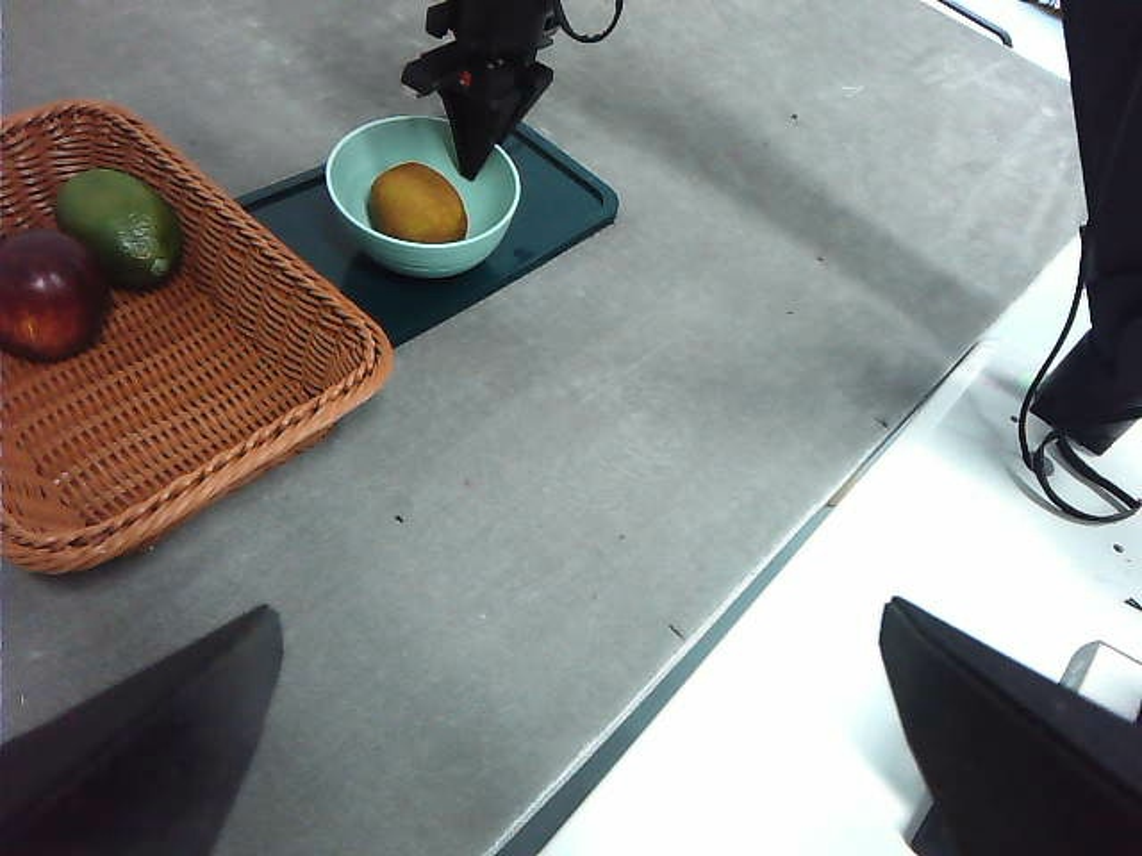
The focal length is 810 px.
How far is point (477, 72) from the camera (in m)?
0.502
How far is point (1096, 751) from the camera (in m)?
0.079
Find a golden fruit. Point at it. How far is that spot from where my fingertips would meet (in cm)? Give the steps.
Where the fingertips would meet: at (591, 623), depth ≈ 12.3 cm
Golden fruit: at (416, 204), depth ≈ 51.4 cm
Forward = object depth - fingertip depth = 51.4 - 12.3 = 39.1 cm
Right of the fingertips ≈ -10.7 cm
Down from the fingertips ≈ -17.2 cm
Total distance = √(forward² + right² + down²) = √(39.1² + (-10.7)² + (-17.2)²) = 44.0 cm
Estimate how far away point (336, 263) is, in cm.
53.6
